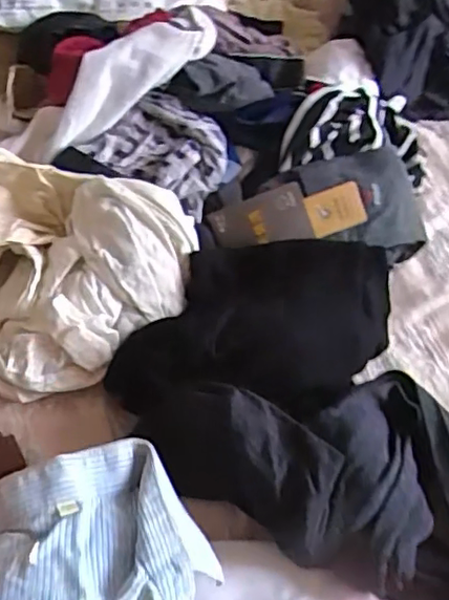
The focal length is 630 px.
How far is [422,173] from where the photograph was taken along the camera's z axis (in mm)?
608

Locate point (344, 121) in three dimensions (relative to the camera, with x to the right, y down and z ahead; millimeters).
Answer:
(106, -158, 571)

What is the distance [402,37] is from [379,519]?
482 millimetres

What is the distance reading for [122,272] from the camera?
49.6 cm

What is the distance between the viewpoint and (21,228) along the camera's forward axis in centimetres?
51.4

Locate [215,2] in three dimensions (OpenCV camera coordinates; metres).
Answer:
(-0.010, -0.318, 0.686)

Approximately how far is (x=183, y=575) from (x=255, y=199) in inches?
12.30

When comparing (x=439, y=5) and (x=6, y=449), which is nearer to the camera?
(x=6, y=449)

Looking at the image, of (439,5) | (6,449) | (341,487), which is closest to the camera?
(341,487)

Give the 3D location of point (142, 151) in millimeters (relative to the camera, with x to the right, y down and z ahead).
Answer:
(-72, -128, 548)

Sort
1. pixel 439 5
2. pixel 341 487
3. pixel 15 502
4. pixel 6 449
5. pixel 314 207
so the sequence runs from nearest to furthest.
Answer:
1. pixel 15 502
2. pixel 341 487
3. pixel 6 449
4. pixel 314 207
5. pixel 439 5

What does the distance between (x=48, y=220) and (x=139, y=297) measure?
0.110 m

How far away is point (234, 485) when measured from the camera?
1.433 feet

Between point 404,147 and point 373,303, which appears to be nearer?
point 373,303

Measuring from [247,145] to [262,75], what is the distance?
0.071 meters

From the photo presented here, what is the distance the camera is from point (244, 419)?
40.7 cm

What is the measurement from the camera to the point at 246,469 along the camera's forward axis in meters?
0.418

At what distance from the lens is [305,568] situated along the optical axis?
0.420 meters

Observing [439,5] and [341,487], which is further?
[439,5]

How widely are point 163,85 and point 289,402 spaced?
298 millimetres

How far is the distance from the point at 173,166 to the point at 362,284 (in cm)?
18.7

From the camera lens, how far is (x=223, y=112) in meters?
0.576

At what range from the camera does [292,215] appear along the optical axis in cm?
53.9
